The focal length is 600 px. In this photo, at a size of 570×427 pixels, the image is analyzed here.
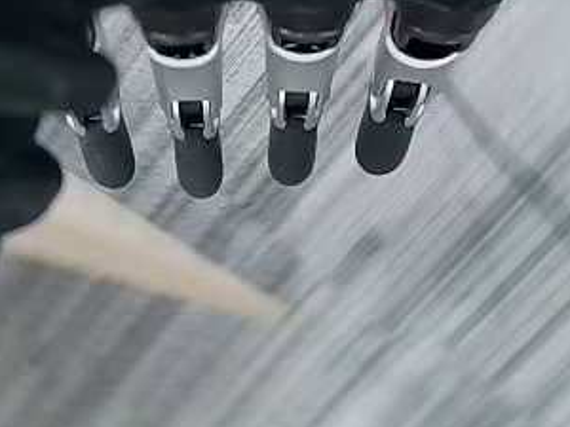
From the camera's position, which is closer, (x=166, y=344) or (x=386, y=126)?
(x=386, y=126)

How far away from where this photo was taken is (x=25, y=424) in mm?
565

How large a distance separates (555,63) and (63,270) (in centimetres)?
47.5

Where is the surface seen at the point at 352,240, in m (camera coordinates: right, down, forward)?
(0.058, 0.025, 0.558)

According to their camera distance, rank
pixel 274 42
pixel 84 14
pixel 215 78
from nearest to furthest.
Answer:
pixel 84 14 → pixel 274 42 → pixel 215 78

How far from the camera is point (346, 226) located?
1.839 feet

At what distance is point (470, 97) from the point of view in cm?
56.5

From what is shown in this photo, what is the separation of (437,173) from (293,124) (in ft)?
1.343

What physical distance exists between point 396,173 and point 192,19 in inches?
17.70

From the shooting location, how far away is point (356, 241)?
1.827ft

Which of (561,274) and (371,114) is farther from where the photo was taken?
(561,274)

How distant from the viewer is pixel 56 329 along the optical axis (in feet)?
1.903

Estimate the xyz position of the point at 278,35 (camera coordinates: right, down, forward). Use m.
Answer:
(-0.002, -0.036, 0.132)

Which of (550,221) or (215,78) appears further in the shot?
(550,221)

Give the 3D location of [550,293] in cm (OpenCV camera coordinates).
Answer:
(21.1, 6.8, 52.6)

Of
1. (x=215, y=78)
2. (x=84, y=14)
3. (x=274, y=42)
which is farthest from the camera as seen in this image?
(x=215, y=78)

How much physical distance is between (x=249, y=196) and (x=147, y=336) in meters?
0.168

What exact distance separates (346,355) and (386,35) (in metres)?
0.435

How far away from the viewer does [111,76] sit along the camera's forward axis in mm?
79

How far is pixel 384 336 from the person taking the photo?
1.763 feet

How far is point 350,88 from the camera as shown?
1.913 feet

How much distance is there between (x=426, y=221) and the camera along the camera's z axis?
1.809 feet

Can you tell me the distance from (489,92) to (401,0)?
49.1 centimetres
